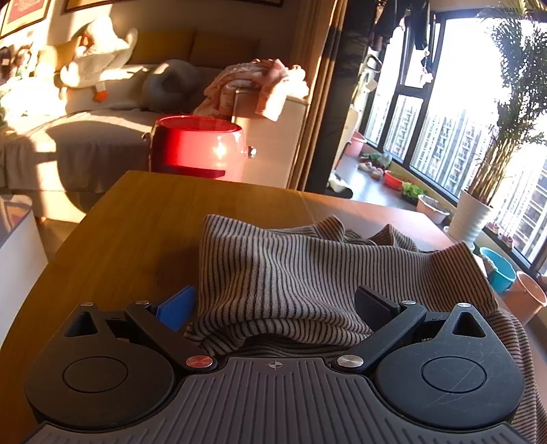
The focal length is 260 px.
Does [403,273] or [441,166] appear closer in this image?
[403,273]

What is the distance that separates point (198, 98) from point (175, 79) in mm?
165

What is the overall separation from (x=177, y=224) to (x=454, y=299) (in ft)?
0.923

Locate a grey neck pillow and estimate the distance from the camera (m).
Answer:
(170, 81), 1.095 m

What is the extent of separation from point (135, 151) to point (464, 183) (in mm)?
2659

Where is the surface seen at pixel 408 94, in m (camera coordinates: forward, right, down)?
(2.673, 1.743, -1.695)

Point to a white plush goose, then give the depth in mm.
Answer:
[99,57], 980 mm

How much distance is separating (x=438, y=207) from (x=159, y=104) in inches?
92.66

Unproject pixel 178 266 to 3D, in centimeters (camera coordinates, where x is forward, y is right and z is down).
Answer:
(20.5, -8.1, 3.5)

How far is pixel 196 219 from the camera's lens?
272 millimetres

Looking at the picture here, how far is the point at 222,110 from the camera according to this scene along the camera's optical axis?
80.0cm

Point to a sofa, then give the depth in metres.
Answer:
[85,133], 0.737 metres

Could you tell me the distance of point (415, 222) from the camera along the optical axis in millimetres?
404

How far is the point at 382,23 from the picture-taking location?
1854 millimetres

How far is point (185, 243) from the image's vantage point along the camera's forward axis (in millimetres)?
234

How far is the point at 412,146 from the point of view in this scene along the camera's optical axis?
269.0 centimetres

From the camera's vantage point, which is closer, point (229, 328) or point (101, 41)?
point (229, 328)

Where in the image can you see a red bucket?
(198, 146)

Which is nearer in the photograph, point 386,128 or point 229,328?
point 229,328

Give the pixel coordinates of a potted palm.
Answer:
(492,164)

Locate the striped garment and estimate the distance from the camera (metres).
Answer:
(301, 266), 0.177 metres

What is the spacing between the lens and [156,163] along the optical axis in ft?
1.770

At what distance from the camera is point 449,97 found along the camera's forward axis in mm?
2043
